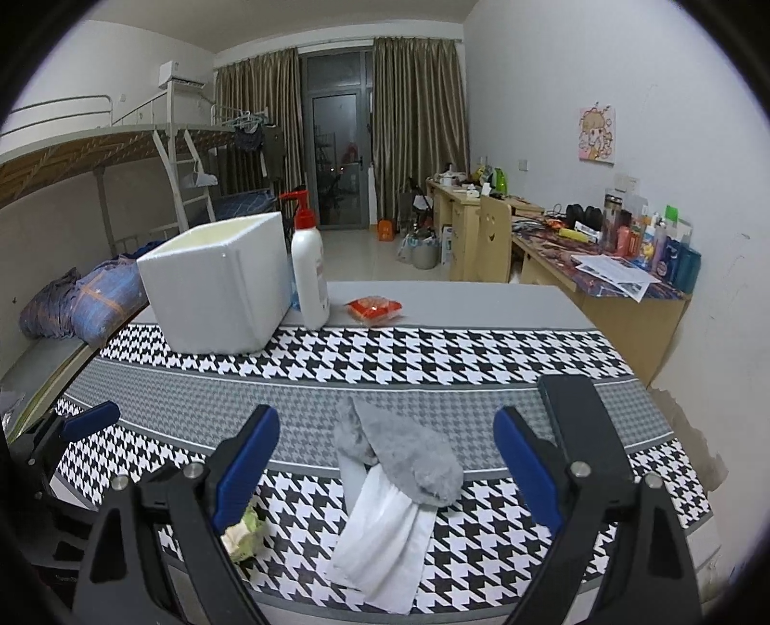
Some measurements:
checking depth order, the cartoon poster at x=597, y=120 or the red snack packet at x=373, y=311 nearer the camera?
The red snack packet.

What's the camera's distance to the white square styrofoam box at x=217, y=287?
31.5 cm.

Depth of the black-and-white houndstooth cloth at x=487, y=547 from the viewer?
16.8 cm.

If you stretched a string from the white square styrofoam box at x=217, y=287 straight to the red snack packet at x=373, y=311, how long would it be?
21.8 cm.

